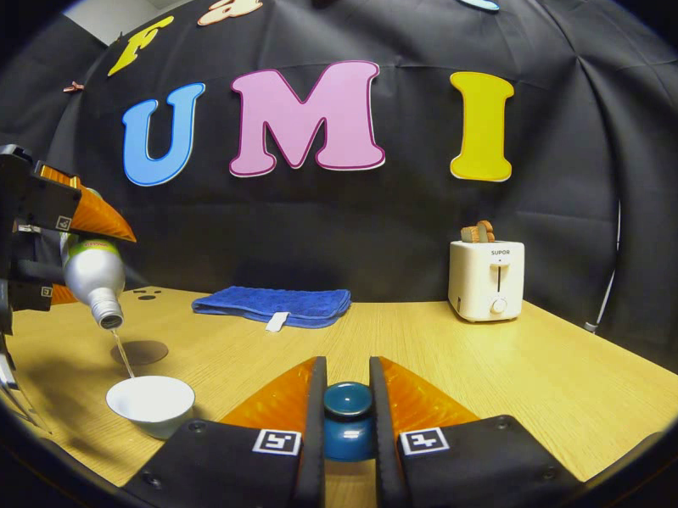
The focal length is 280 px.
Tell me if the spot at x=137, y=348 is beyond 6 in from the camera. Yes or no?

yes

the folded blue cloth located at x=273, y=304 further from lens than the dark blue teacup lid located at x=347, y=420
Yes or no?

yes

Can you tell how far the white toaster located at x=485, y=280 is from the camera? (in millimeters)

428

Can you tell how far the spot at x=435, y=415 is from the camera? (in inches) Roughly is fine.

3

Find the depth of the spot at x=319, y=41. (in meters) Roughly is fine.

0.49

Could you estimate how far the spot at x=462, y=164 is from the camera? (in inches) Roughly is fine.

21

